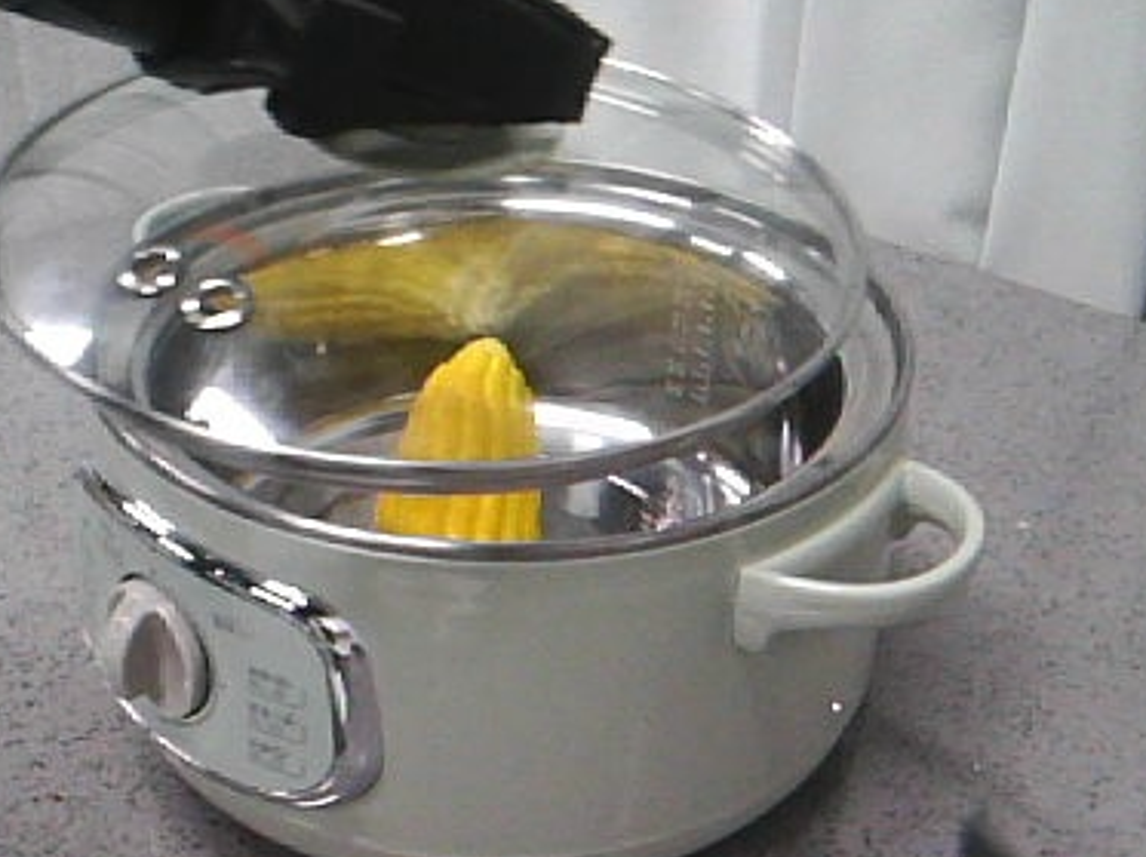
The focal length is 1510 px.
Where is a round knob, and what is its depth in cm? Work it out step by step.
Location: (149, 652)
Opposite edges: (119, 591), (183, 717)
Size in the image = √((183 - 119)² + (717 - 591)²) = 141 px
Physical size ≈ 3.7 cm
Depth = focal length · physical size / size in the image = 1510 · 3.7 / 141 = 39.6 cm
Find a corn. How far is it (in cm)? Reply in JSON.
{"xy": [477, 406], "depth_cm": 48.4}
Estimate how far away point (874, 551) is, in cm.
39.4
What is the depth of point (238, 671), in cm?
37.7
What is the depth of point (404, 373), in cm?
51.0
